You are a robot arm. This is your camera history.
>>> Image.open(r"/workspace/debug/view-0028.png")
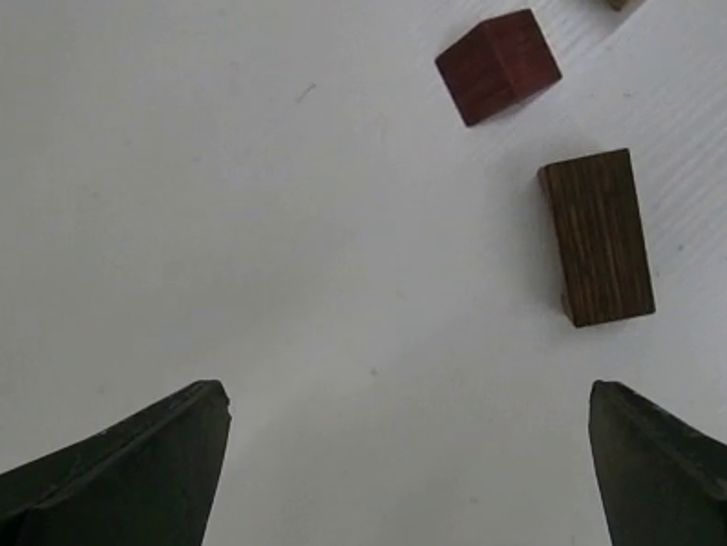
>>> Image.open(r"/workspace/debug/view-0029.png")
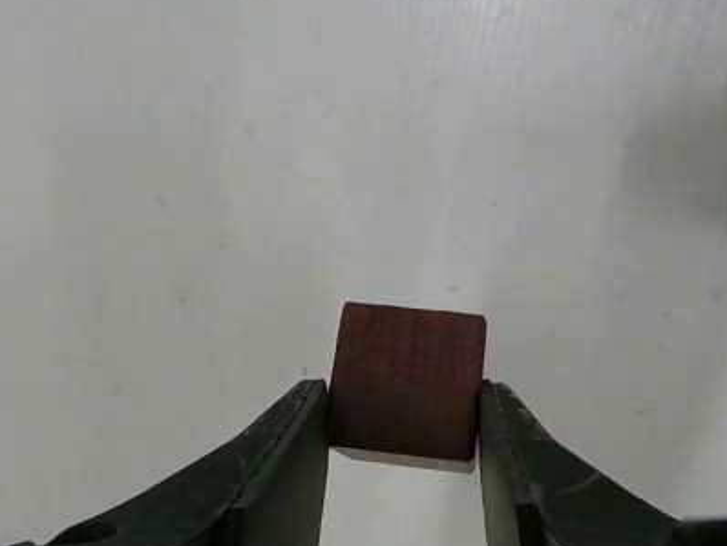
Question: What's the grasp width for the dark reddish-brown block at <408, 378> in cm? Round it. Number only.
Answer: 3

